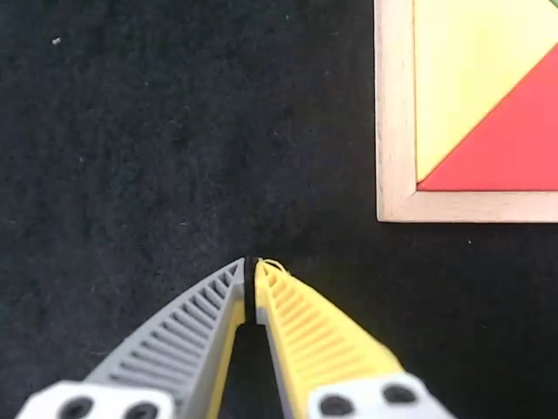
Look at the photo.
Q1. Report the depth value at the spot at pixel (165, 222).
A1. ~129mm

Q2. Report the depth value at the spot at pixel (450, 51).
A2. ~124mm

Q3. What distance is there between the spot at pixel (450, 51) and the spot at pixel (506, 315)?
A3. ~85mm

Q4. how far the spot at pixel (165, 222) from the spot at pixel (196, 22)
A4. ~66mm

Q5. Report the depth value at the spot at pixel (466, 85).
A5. ~123mm

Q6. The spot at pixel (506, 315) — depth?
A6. ~125mm

